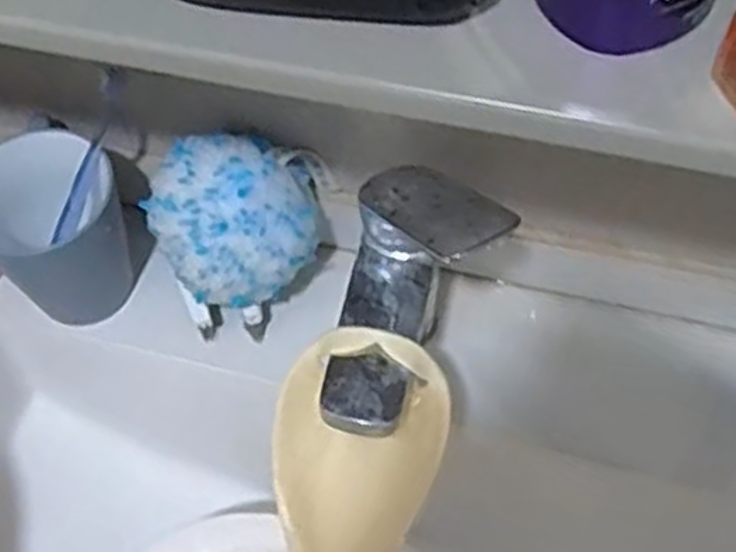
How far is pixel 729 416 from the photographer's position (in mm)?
560

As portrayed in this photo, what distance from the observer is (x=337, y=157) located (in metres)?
0.57

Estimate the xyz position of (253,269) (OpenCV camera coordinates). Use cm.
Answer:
(-6.6, -0.4, 52.4)

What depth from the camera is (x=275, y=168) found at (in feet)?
1.74

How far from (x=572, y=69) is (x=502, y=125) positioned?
31 millimetres

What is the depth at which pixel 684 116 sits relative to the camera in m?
0.31

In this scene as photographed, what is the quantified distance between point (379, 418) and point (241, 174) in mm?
163

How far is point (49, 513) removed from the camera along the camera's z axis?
662mm

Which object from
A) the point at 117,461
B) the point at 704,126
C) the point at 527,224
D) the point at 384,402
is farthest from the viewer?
the point at 117,461

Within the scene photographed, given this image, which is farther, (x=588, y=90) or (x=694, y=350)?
(x=694, y=350)

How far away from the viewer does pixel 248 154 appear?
0.52 metres

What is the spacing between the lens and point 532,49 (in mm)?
335

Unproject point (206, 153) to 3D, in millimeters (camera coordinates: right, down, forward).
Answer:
(-91, -69, 517)

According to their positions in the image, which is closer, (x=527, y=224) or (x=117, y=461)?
(x=527, y=224)

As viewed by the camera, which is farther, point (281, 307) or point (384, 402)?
point (281, 307)

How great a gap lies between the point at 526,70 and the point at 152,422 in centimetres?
45.8

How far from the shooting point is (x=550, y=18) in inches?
13.22

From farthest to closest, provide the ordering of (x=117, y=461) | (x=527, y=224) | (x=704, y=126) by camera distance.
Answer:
1. (x=117, y=461)
2. (x=527, y=224)
3. (x=704, y=126)

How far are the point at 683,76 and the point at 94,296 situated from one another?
0.39 m

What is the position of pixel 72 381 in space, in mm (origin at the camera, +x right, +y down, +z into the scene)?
(-215, 77, 662)

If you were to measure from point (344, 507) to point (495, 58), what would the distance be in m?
0.23

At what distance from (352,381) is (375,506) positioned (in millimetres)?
63

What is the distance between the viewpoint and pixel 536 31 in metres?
0.34
